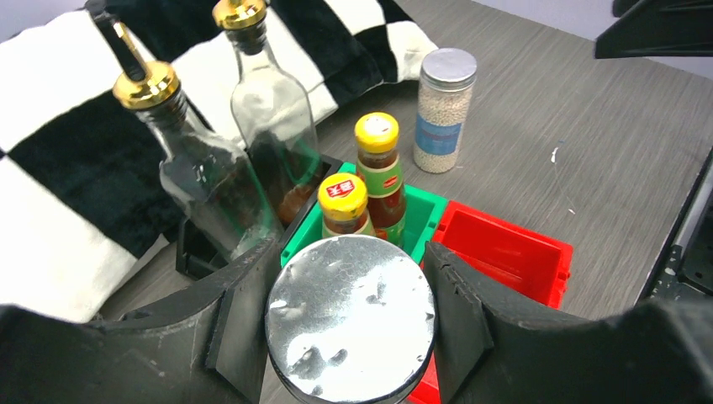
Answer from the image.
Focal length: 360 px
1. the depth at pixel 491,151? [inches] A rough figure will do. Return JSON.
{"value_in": 20}
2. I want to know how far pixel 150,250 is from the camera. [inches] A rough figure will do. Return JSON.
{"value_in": 16}
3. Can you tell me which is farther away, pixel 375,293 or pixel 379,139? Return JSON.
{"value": "pixel 379,139"}
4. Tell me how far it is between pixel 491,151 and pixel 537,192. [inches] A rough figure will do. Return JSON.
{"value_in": 3}
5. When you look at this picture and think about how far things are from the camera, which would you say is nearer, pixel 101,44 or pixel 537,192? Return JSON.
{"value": "pixel 101,44"}
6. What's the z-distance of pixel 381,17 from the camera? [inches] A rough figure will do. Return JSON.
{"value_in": 18}
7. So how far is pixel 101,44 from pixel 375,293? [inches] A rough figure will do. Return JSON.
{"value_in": 15}
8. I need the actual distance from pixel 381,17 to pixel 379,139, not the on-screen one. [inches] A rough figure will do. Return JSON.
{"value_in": 11}
